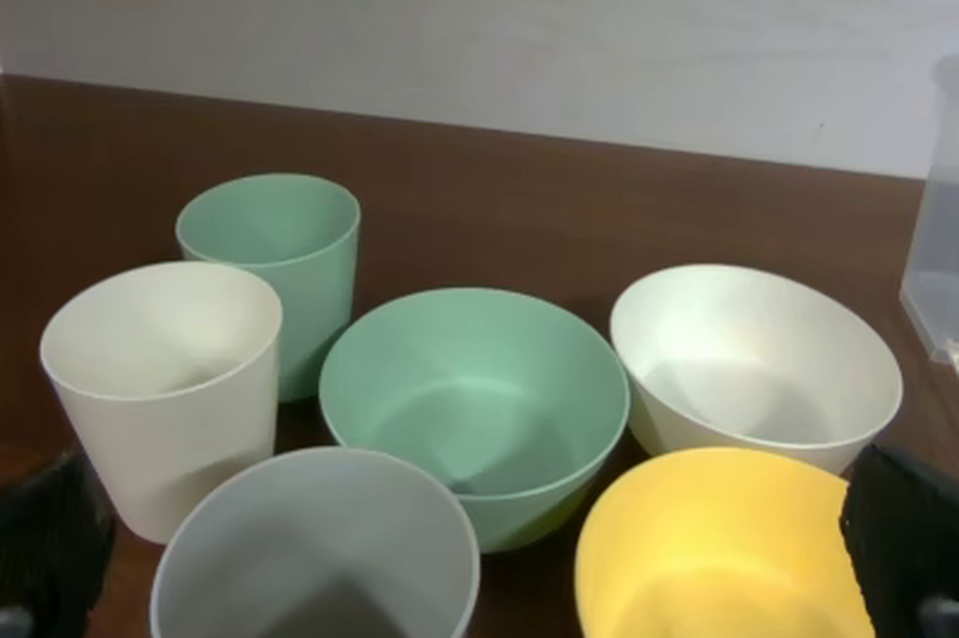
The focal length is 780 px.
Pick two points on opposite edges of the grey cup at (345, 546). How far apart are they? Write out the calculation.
Actual span ≈ 7.6 cm
Opposite edges: (169, 546), (475, 546)
Span in the image = 475 - 169 = 306 px
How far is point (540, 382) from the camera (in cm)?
35.7
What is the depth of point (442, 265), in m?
0.47
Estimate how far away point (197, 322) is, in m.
0.31
